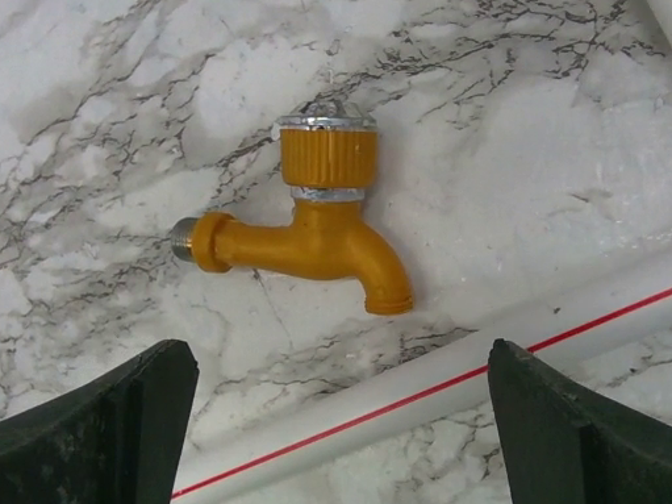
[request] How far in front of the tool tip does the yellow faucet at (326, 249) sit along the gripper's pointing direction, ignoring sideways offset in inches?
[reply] 2.9 in
